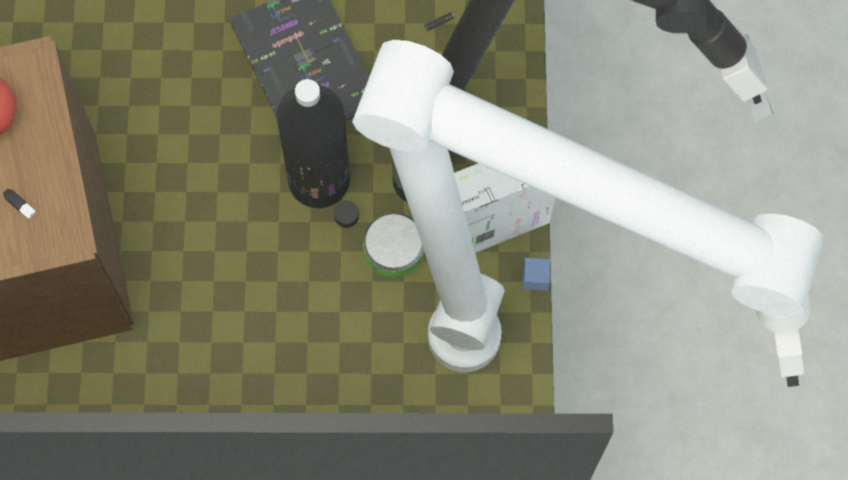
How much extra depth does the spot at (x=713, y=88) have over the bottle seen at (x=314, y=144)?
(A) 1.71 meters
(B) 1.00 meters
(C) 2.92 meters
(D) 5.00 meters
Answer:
B
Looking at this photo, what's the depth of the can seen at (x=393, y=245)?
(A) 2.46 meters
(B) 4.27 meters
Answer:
A
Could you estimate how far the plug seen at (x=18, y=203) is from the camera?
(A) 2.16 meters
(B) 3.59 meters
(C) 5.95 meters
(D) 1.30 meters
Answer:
A
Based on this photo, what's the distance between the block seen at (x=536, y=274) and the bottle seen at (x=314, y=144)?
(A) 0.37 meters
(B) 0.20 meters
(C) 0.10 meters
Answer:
A
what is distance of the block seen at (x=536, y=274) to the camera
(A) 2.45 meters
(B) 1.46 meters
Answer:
A
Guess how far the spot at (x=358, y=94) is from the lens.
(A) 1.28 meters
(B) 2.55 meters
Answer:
B
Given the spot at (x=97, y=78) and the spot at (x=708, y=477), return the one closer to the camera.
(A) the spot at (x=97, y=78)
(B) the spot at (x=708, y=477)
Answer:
A
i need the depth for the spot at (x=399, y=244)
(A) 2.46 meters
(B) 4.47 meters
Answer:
A
